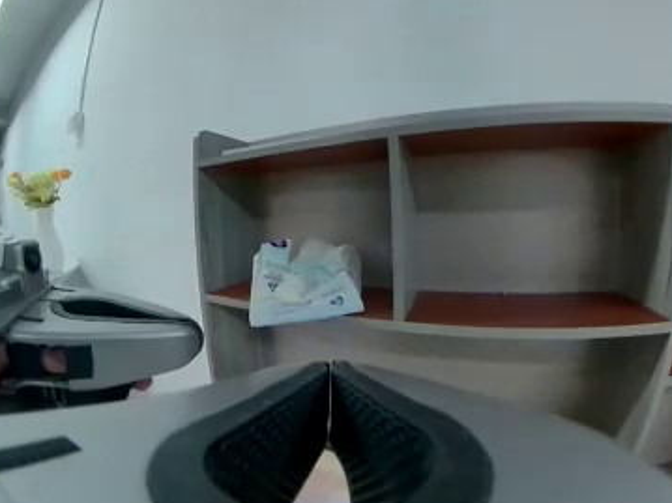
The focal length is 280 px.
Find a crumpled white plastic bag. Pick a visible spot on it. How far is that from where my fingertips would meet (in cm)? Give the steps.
Where the fingertips would meet: pixel (320, 361), depth ≈ 10.7 cm
Crumpled white plastic bag: pixel (302, 283), depth ≈ 34.1 cm
Forward = object depth - fingertip depth = 34.1 - 10.7 = 23.4 cm
Right of the fingertips ≈ -3.6 cm
Down from the fingertips ≈ 1.4 cm
Distance = √(forward² + right² + down²) = √(23.4² + (-3.6)² + 1.4²) = 23.7 cm
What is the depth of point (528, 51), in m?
0.326
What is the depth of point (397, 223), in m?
0.295
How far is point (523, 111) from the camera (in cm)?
32.6
